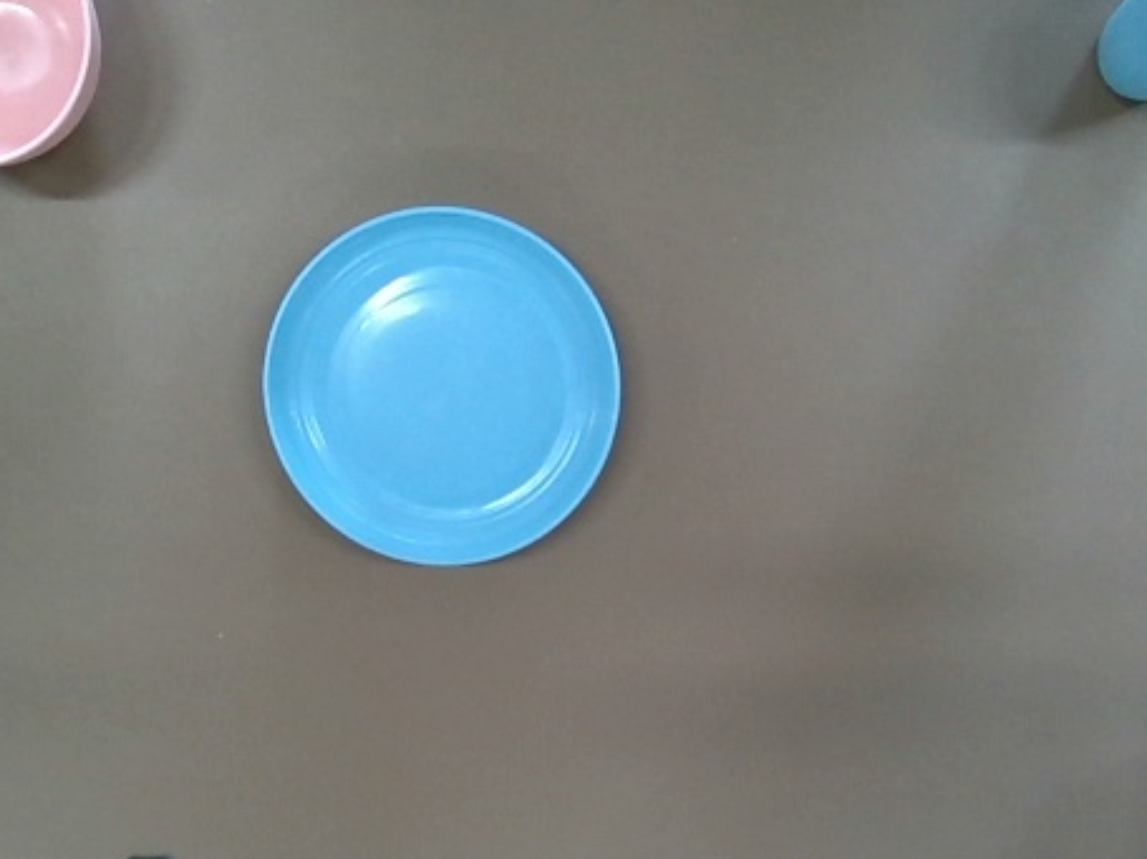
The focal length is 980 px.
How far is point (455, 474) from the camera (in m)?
0.572
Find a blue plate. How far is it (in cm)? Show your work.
Pixel: (439, 364)
Edge pixels: (441, 207), (441, 563)
Size in the image = 563 - 207 = 356 px
Physical size ≈ 19.9 cm
Distance = focal length × physical size / size in the image = 980 × 19.9 / 356 = 54.8 cm
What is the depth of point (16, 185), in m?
0.543
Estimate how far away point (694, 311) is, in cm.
56.2
